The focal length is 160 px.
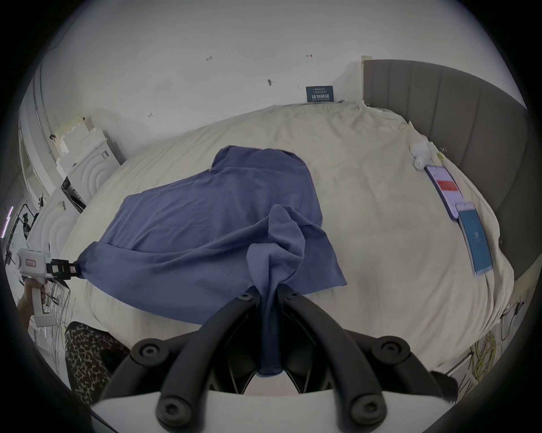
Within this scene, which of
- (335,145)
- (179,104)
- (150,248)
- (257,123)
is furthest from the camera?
(179,104)

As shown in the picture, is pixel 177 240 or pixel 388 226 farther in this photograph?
pixel 177 240

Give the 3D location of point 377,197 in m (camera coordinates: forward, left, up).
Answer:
(0.248, -0.192, 0.035)

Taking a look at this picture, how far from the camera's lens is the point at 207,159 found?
471mm

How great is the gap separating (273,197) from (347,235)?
13.4 centimetres

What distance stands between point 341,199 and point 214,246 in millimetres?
219

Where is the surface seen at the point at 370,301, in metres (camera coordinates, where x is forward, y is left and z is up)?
(0.155, -0.122, -0.104)

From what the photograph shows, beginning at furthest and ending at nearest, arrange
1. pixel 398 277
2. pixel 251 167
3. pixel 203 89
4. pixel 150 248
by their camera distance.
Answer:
pixel 203 89, pixel 251 167, pixel 150 248, pixel 398 277

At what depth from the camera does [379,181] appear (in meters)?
0.27

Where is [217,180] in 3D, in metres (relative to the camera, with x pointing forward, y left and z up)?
(0.326, 0.116, 0.079)

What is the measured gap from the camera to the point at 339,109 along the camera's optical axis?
60.9cm

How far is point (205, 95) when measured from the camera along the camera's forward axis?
830 millimetres

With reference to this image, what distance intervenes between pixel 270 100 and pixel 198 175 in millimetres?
848

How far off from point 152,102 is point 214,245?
139.3cm

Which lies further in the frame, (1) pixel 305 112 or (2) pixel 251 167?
(1) pixel 305 112

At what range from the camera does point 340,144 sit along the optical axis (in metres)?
0.38

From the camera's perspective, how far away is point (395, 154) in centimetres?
31.1

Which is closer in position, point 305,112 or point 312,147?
point 312,147

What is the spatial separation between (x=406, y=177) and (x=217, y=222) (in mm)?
396

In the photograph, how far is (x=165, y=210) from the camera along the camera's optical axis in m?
0.30

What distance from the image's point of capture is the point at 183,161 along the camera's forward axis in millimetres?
520

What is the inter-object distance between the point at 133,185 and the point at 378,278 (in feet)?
2.80

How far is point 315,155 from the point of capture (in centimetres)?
36.1
